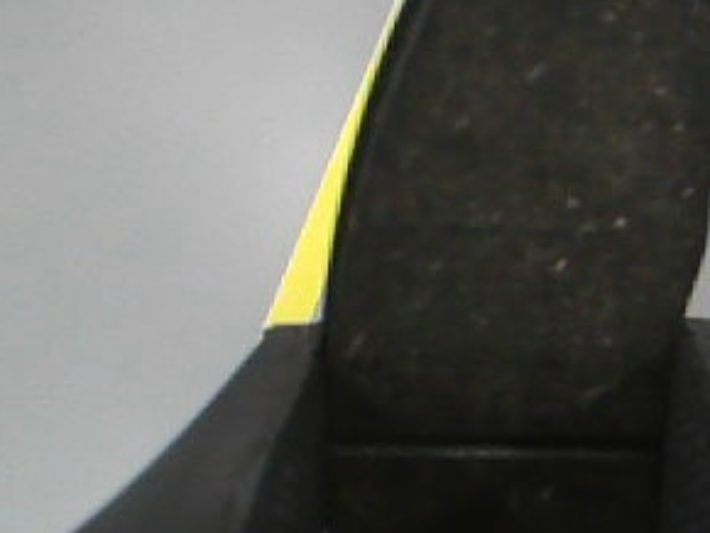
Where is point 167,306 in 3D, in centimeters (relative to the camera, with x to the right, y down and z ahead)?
(-23.2, 4.8, 157.3)

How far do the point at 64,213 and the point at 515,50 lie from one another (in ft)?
5.376

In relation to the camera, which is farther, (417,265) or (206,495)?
(417,265)

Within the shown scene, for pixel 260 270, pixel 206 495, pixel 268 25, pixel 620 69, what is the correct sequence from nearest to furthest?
1. pixel 206 495
2. pixel 620 69
3. pixel 260 270
4. pixel 268 25

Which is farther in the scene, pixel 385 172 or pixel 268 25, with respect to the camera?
pixel 268 25

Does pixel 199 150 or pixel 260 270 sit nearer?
pixel 260 270

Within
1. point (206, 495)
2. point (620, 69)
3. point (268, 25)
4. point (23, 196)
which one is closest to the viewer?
point (206, 495)

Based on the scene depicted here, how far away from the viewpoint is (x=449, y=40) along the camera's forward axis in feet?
0.408

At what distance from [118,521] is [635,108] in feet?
0.212

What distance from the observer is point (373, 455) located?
135mm

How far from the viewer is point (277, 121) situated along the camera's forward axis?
183.7 cm

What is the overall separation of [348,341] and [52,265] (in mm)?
1558

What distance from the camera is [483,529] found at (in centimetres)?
13.9

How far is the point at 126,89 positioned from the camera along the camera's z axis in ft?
6.279

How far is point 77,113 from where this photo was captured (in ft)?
6.147

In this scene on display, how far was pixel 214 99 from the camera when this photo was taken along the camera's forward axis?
1886mm

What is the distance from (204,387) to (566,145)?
1.367 m

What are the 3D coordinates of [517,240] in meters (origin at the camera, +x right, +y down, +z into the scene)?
(0.017, -0.003, 0.127)

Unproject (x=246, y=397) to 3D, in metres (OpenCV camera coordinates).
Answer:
(-0.010, 0.013, 0.124)

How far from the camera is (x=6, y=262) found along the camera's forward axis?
1.650m

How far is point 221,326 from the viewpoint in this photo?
1.539 m

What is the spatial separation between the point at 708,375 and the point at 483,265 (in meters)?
0.026

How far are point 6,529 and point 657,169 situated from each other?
132.0 centimetres
